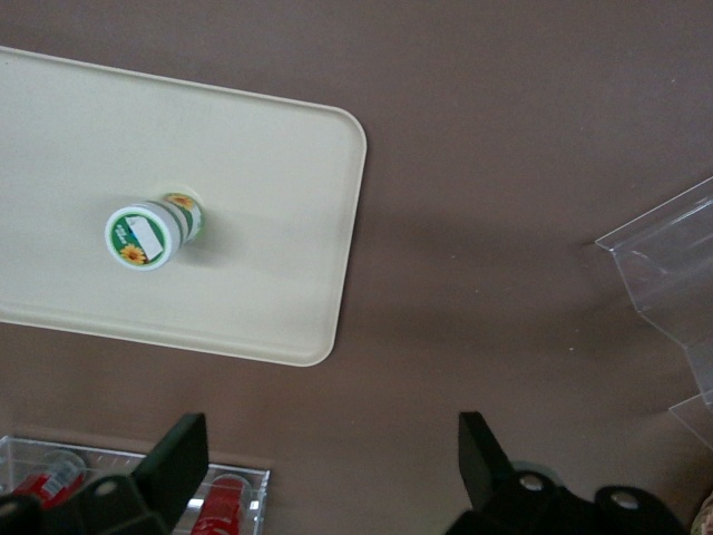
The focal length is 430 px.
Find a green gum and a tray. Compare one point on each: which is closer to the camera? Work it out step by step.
Green gum: at (149, 231), depth ≈ 34.2 cm
Tray: at (279, 146), depth ≈ 40.3 cm
Depths: 34.2 < 40.3
Closer to the camera: green gum
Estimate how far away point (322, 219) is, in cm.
42.5
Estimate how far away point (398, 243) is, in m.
0.436
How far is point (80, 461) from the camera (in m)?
0.512
